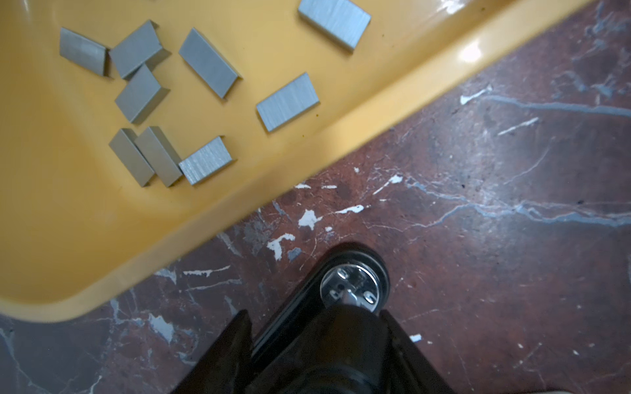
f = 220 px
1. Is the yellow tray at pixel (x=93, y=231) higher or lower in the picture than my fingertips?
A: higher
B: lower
A
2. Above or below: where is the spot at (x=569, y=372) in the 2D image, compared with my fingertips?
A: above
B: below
B
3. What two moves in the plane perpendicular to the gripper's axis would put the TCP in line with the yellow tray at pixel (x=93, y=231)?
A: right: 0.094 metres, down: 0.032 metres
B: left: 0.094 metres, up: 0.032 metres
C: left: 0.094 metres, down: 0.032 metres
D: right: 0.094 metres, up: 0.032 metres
B
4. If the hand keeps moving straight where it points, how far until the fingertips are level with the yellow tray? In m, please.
0.018 metres.
